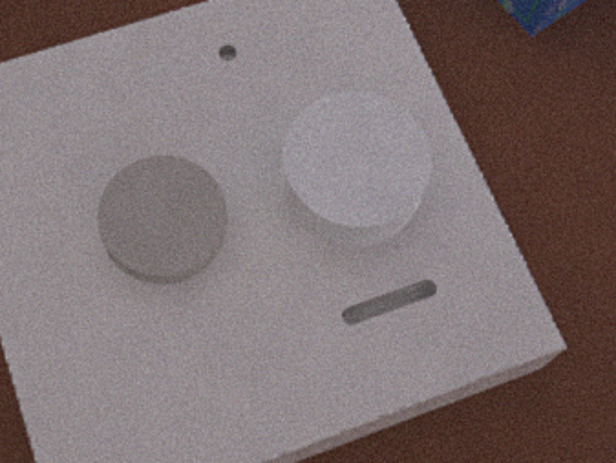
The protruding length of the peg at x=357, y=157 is 16 millimetres.
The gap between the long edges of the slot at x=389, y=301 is 5 millimetres.
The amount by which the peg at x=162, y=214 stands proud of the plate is 7 millimetres.
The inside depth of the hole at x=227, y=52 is 6 millimetres.
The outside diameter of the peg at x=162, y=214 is 35 millimetres.
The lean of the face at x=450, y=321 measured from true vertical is 90 deg.
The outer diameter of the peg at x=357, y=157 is 40 millimetres.
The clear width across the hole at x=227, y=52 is 6 millimetres.
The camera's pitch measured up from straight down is 21 deg.
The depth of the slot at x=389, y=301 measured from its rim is 7 millimetres.
